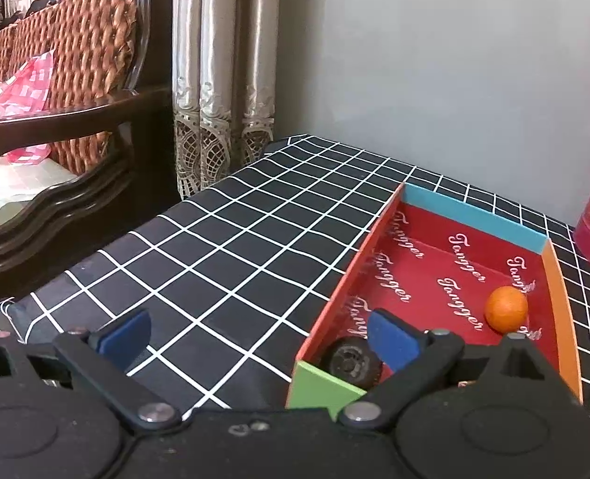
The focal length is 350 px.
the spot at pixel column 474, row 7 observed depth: 16 inches
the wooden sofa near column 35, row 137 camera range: 16 inches
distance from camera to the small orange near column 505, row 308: 9 inches
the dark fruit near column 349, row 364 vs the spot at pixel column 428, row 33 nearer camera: The dark fruit near column 349, row 364
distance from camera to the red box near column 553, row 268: 10 inches
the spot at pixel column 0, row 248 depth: 17 inches
